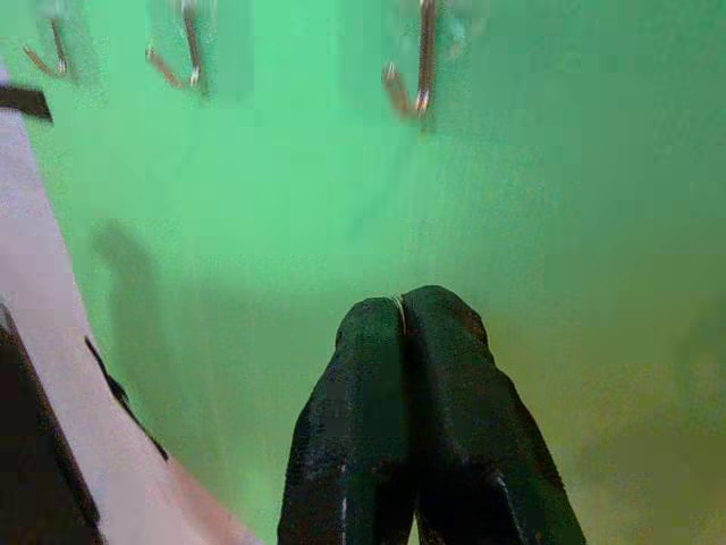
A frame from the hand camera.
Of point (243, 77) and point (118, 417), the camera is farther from point (118, 417).
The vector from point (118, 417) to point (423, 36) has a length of 41 cm.
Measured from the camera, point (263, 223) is 16 cm away.
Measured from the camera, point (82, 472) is 67 cm away.
